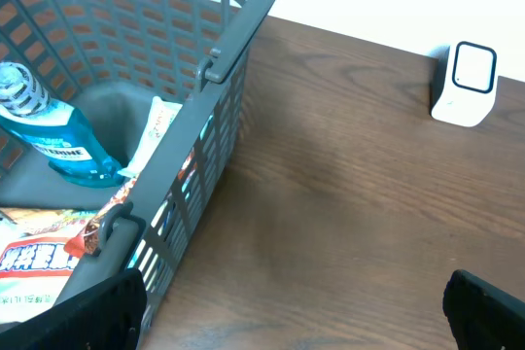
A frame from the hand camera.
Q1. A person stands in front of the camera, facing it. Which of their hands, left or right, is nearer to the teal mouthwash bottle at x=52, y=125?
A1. Right.

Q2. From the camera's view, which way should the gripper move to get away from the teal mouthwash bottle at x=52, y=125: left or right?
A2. Right.

